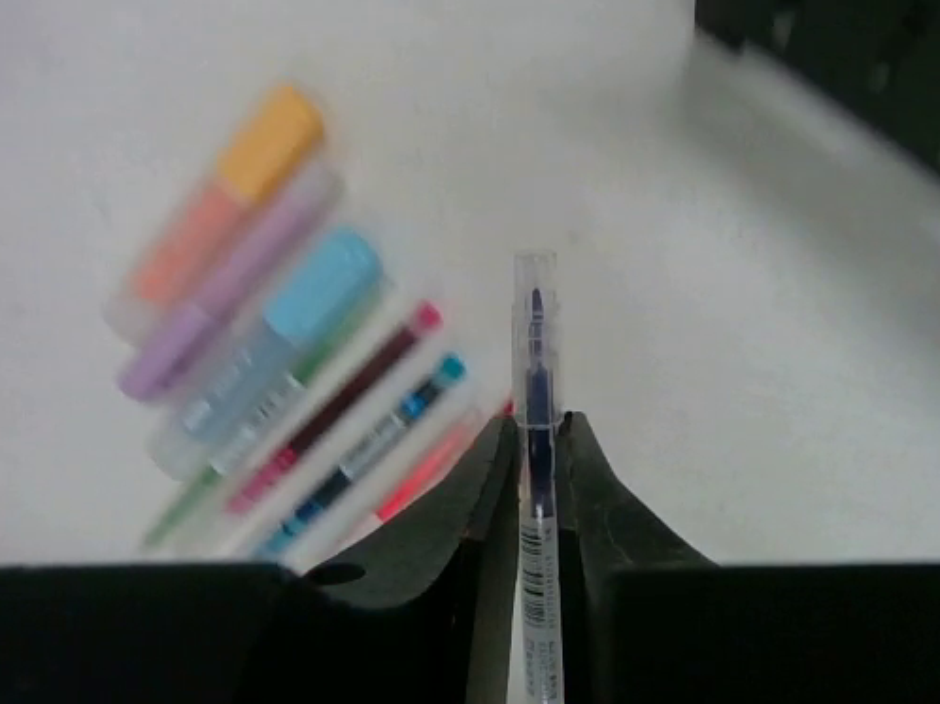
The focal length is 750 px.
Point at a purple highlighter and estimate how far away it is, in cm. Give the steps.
Position in the image: (197, 319)
Edge pixels: (130, 395), (329, 170)
Size in pixels = sqrt((329 - 130)**2 + (395 - 170)**2) = 300 px
Actual size ~ 11.1 cm
Depth = focal length * actual size / size in pixels = 750 * 11.1 / 300 = 27.8 cm
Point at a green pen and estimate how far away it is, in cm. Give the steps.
Position in the image: (289, 389)
Edge pixels: (146, 549), (372, 295)
Size in pixels = sqrt((372 - 146)**2 + (549 - 295)**2) = 340 px
Actual size ~ 13.6 cm
Depth = focal length * actual size / size in pixels = 750 * 13.6 / 340 = 30.0 cm
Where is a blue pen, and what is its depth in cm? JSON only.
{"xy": [340, 270], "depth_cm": 26.6}
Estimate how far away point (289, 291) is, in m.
0.268
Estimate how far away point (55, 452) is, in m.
0.299
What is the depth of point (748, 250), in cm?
25.9
